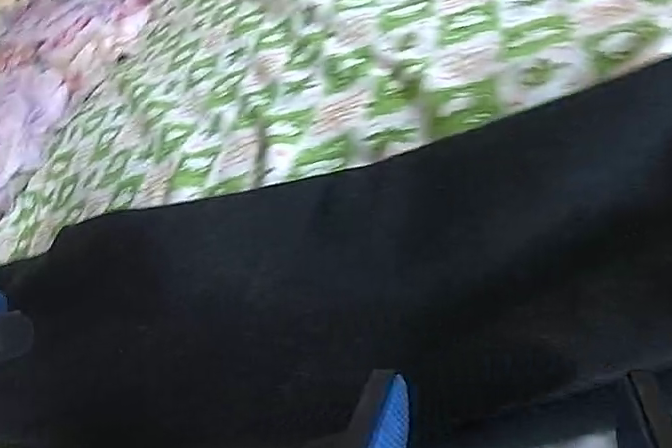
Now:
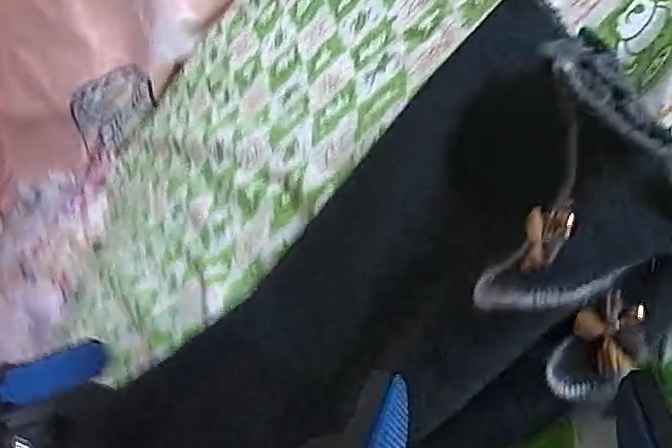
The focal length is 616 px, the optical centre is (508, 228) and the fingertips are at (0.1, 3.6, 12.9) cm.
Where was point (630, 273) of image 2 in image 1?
out of view
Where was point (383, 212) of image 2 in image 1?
[593, 148]
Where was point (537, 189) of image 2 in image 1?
out of view
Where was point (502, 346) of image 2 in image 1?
out of view
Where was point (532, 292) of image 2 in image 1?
out of view
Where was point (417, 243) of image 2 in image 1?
[633, 192]
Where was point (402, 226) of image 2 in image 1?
[619, 170]
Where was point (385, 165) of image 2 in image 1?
[609, 106]
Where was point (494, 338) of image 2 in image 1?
out of view
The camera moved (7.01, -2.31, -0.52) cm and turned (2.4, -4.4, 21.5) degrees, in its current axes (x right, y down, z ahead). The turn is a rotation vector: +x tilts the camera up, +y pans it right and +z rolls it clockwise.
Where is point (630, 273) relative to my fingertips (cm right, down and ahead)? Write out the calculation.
In image 1: out of view, so can't triangulate
Depth by eye ≈ 11.3 cm
Right of the camera = (x − centre x) × depth / focal length = (630 − 508) × 11.3 / 616 = 2.2 cm
Down from the camera = (y − centre y) × depth / focal length = (273 − 228) × 11.3 / 616 = 0.8 cm
From the fingertips = (right, down, depth) − fingertips = (2.2, 0.8, 11.3) − (0.1, 3.6, 12.9) = (2.1, -2.8, -1.6) cm
Between the fingers? no
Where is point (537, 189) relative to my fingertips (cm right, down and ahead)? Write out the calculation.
In image 1: out of view, so can't triangulate
Depth by eye ≈ 13.5 cm
Right of the camera = (x − centre x) × depth / focal length = (537 − 508) × 13.5 / 616 = 0.6 cm
Down from the camera = (y − centre y) × depth / focal length = (189 − 228) × 13.5 / 616 = -0.9 cm
From the fingertips = (right, down, depth) − fingertips = (0.6, -0.9, 13.5) − (0.1, 3.6, 12.9) = (0.5, -4.5, 0.6) cm
Between the fingers? no
